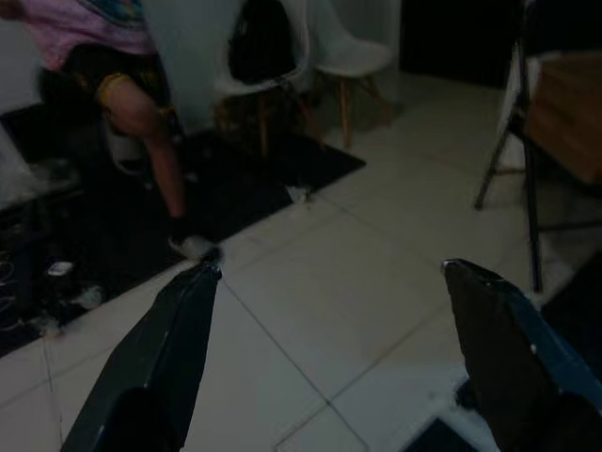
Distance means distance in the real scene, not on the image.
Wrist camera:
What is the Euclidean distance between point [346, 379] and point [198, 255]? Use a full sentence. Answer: A string stretched from point [346, 379] to point [198, 255] would measure 65.1 cm.
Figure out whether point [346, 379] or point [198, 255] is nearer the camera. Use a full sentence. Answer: Of point [346, 379] and point [198, 255], the one nearer the lens is point [346, 379].
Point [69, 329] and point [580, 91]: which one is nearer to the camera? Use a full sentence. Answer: Between point [69, 329] and point [580, 91], the one that comes first in depth is point [580, 91].
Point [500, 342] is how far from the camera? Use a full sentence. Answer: The camera is separated from point [500, 342] by 8.0 cm.
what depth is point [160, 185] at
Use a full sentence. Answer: The distance between the camera and point [160, 185] comes out to 126.7 cm.
